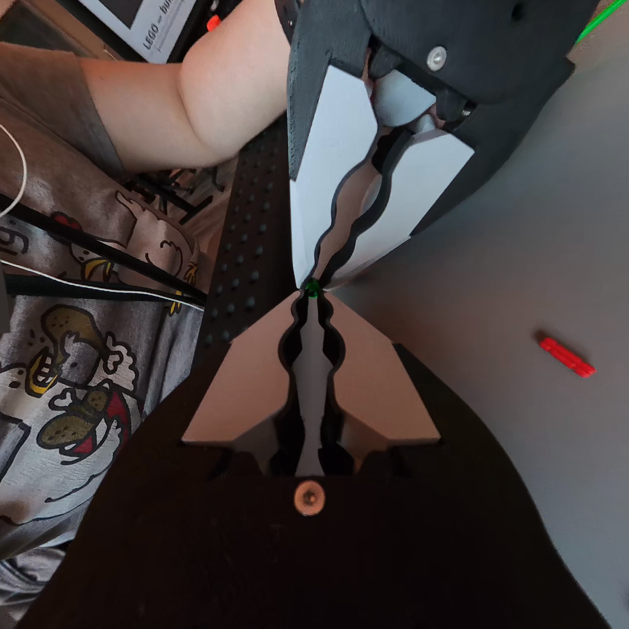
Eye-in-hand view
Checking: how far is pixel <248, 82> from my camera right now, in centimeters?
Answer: 23.0
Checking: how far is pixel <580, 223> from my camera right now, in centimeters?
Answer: 10.0
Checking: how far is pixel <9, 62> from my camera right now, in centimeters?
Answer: 23.4
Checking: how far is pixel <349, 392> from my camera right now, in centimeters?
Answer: 7.6
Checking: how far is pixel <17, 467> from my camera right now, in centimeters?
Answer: 17.5
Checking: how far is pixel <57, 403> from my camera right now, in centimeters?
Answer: 18.8
